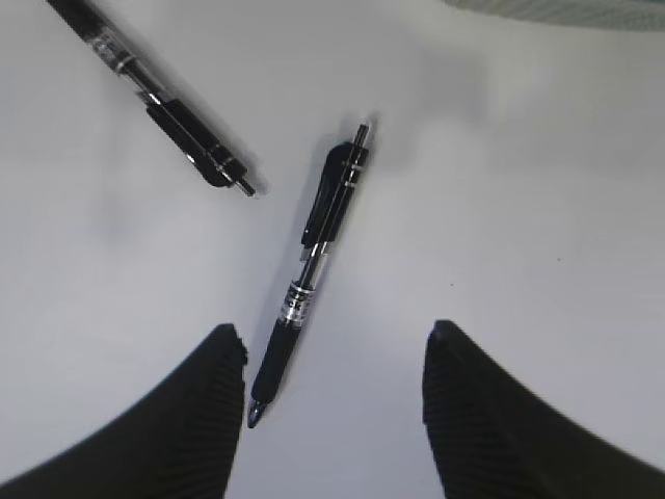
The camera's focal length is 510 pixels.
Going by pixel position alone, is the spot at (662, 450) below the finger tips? Yes.
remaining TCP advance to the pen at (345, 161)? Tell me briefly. Something like 4 inches.
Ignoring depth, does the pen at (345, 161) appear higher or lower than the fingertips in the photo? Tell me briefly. In the photo, the pen at (345, 161) appears higher than the fingertips.
